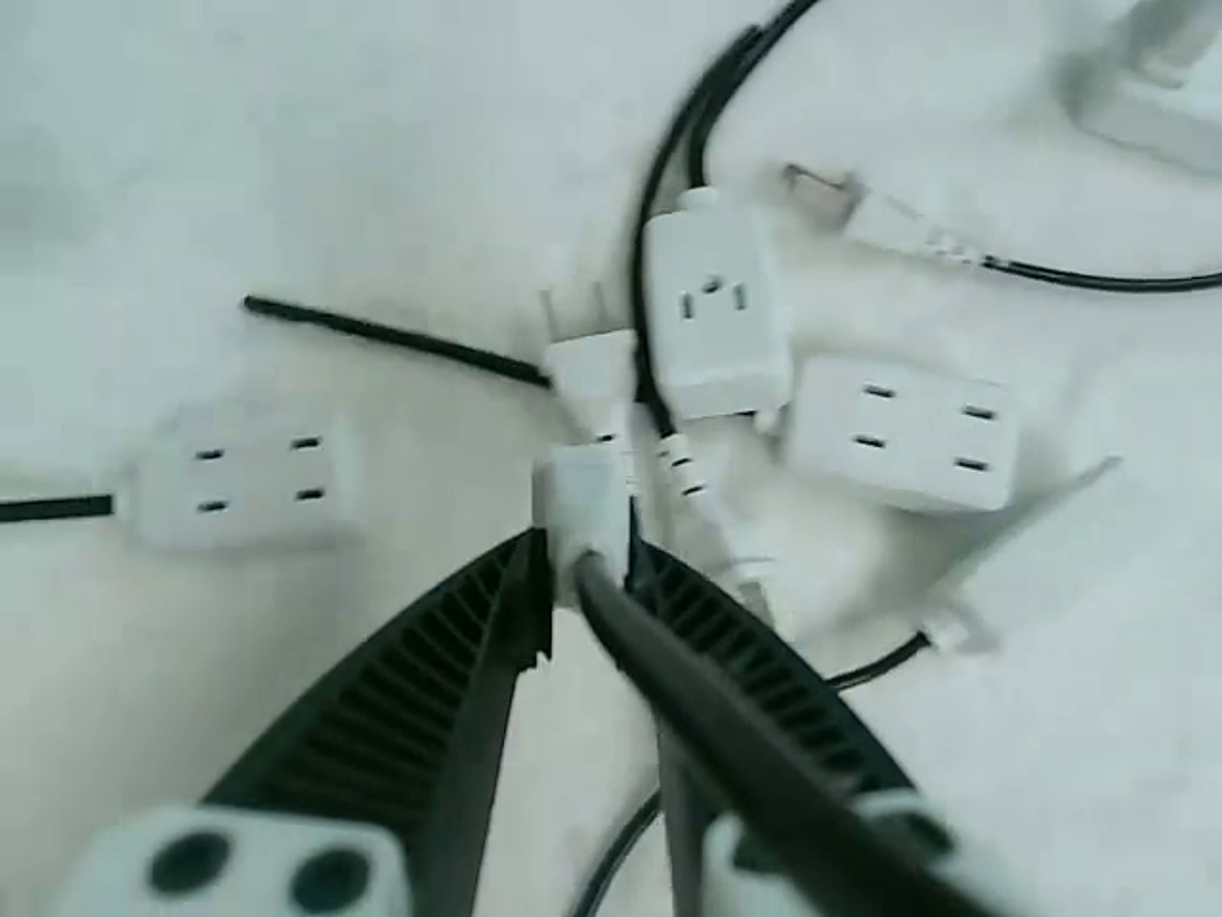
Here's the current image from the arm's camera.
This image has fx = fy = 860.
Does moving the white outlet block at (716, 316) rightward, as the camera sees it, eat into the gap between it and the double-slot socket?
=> Yes
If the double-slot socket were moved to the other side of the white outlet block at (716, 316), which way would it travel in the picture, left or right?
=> Left
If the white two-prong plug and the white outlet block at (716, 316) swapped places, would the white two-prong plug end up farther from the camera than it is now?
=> Yes
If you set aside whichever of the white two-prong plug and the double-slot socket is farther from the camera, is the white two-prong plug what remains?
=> Yes
